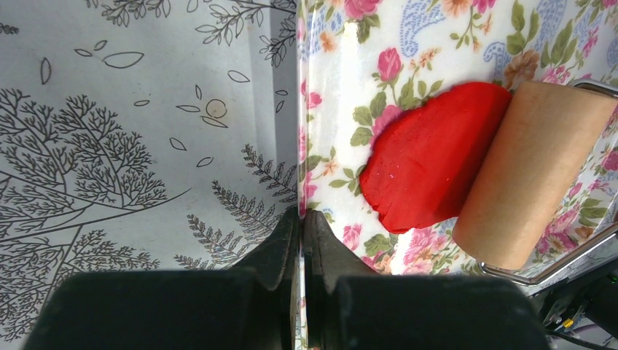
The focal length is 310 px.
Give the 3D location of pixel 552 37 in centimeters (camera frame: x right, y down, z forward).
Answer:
(12.9, -7.5, 16.5)

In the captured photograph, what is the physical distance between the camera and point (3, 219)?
0.10 m

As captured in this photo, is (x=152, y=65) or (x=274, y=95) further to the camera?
(x=274, y=95)

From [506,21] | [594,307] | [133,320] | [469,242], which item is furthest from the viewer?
[594,307]

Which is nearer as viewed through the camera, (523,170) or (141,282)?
(141,282)

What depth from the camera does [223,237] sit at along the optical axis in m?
0.14

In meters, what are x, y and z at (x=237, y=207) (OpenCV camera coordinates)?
(-0.032, 0.013, 0.138)

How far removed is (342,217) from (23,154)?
5.09 inches

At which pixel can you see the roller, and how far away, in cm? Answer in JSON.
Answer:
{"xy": [532, 168], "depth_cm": 15.5}

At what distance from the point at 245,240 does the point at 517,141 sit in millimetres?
144

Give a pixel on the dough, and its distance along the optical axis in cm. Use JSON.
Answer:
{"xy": [423, 168], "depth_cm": 16.7}

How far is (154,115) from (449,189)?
158mm

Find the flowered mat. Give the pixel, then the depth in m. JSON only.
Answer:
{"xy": [350, 44], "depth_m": 0.122}

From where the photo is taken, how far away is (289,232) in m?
0.11

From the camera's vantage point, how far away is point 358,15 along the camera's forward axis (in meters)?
0.12

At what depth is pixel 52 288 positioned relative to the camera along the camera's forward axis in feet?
0.39

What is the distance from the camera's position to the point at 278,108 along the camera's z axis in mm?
125

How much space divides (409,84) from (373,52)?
2.5cm

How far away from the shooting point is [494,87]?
15.9 centimetres

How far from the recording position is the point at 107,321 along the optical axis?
3.0 cm
